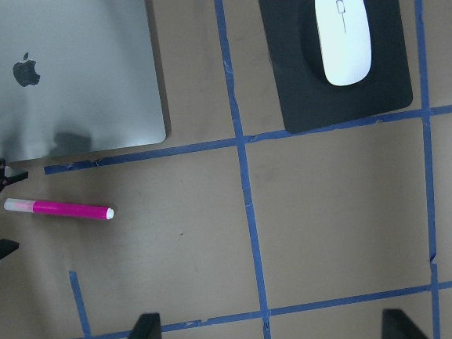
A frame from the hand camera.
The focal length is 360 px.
Q: How big is the sideways gap from the hand to the mouse, and which way?
A. left 10cm
B. right 10cm
A: B
Q: Robot self-check: advance 20cm in gripper direction; still short of the mouse?
A. No
B. Yes
A: B
Q: In the gripper's own coordinates, how far up or down is the mouse from its approach axis?
A. down 22cm
B. up 22cm
A: B
